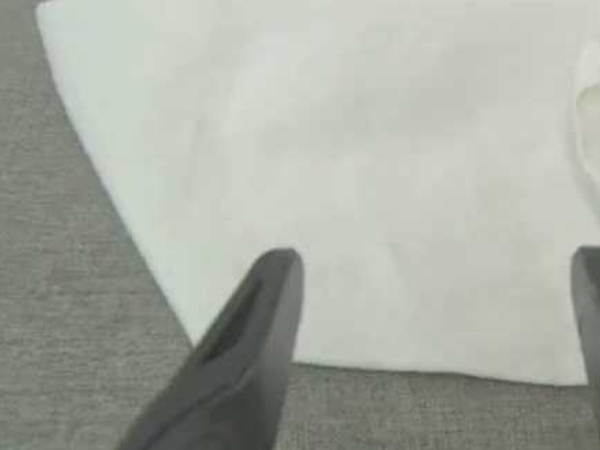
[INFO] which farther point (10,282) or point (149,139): Point (149,139)
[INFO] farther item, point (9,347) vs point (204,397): Point (9,347)
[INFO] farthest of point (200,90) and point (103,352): Point (200,90)
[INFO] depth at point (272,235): 206 millimeters
